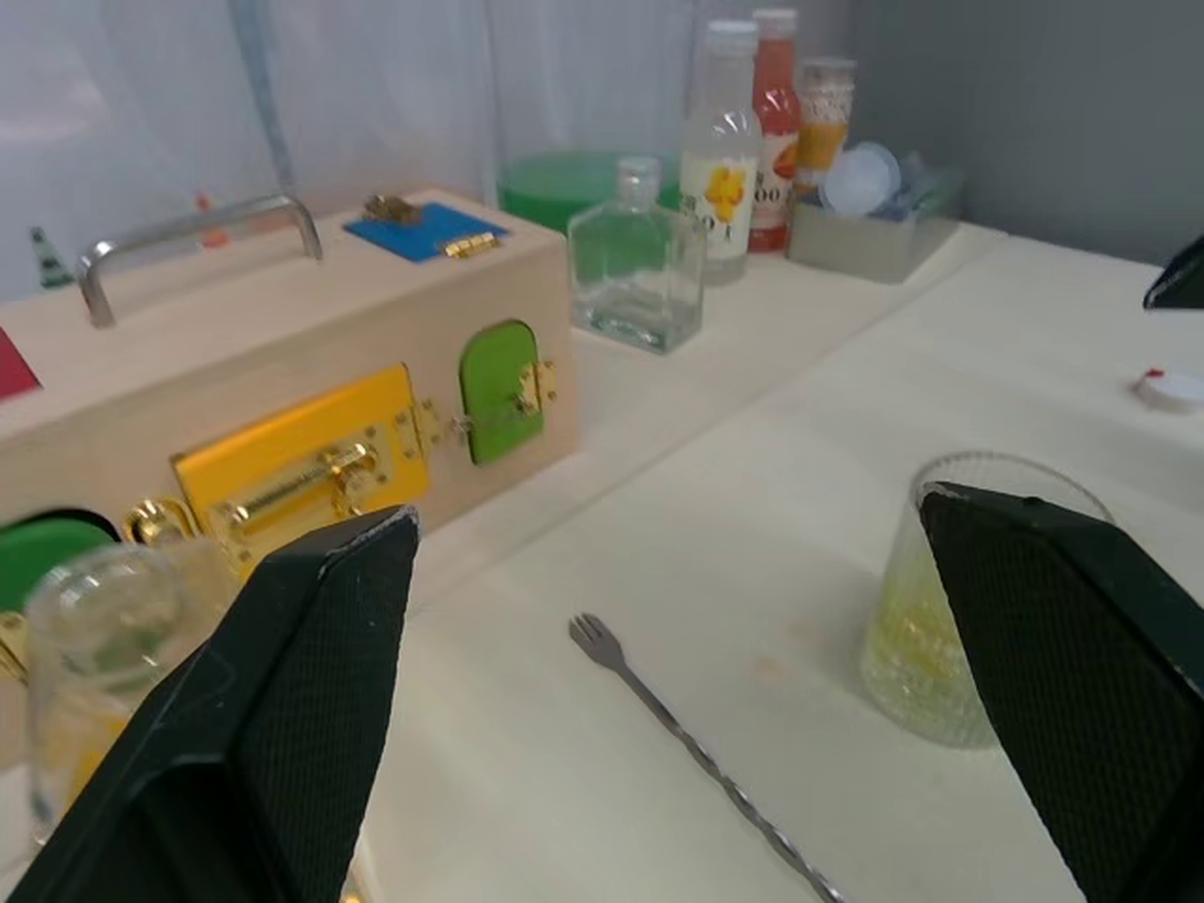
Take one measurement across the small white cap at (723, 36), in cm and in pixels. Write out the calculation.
Actual size ≈ 4.0 cm
Edge pixels: (706, 35), (757, 38)
Apparent size = √((757 − 706)² + (38 − 35)²) = 51 px
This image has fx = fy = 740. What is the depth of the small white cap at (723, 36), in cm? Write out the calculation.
Depth = focal length × actual size ÷ apparent size = 740 × 4.0 ÷ 51 = 58.0 cm
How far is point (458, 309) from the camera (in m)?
0.348
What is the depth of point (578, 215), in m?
0.566
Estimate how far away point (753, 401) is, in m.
0.494
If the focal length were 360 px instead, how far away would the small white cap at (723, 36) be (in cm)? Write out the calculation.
Depth = focal length × actual size ÷ apparent size = 360 × 4.0 ÷ 51 = 28.2 cm
